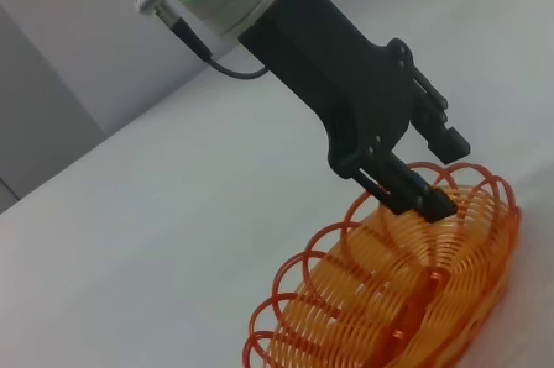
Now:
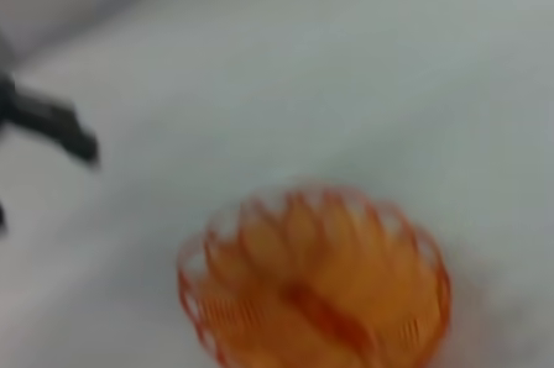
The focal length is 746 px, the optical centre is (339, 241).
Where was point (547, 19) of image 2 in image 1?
out of view
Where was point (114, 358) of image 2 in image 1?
out of view
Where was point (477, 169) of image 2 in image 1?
[547, 176]
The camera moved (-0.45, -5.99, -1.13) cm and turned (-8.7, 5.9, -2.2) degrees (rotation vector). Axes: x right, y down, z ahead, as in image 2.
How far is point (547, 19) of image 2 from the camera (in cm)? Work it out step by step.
In image 1: out of view, so can't triangulate
Estimated depth ≈ 54.0 cm
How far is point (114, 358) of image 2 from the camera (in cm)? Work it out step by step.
In image 1: out of view, so can't triangulate
Estimated depth ≈ 46.9 cm
